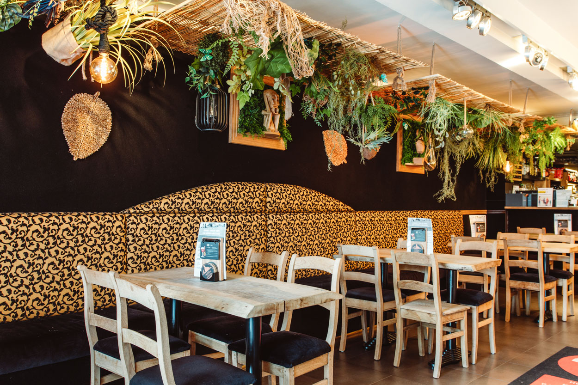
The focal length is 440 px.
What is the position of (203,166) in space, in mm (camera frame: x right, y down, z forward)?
(-853, -263, 4363)

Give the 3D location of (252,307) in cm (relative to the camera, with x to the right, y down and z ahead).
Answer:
(-16, 51, 194)

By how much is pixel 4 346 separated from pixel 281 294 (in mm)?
1578

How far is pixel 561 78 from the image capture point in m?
6.22

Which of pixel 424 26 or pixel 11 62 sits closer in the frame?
pixel 11 62

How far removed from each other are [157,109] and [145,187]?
2.39ft

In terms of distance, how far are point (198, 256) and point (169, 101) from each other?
6.35 feet

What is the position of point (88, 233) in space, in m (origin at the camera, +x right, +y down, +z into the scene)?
(-1.52, 0.31, 3.31)

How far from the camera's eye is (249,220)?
440 centimetres

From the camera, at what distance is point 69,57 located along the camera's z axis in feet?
10.8

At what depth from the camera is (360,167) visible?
6320mm

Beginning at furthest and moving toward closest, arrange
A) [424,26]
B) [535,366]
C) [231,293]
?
[424,26], [535,366], [231,293]

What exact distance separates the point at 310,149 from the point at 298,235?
1.23 meters

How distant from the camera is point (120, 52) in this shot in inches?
141

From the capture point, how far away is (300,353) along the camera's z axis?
229 cm

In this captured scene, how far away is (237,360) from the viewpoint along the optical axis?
2473 millimetres

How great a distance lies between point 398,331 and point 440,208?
16.0 feet

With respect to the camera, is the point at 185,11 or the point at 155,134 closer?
the point at 185,11

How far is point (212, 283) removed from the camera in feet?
8.39

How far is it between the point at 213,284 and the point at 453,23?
3.51 m

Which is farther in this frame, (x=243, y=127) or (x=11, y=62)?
(x=243, y=127)

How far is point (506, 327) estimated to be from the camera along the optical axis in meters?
4.92

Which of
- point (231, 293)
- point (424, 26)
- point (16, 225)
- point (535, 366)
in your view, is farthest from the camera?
point (424, 26)
